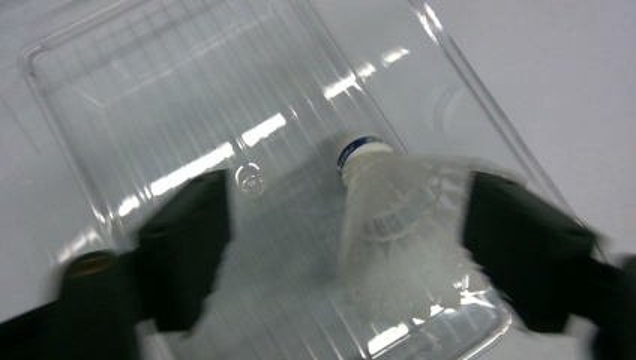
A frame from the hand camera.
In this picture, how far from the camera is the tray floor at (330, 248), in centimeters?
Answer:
16.2 cm.
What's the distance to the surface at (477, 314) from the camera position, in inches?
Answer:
6.2 in.
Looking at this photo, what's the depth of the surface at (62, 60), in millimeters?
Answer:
176 mm.
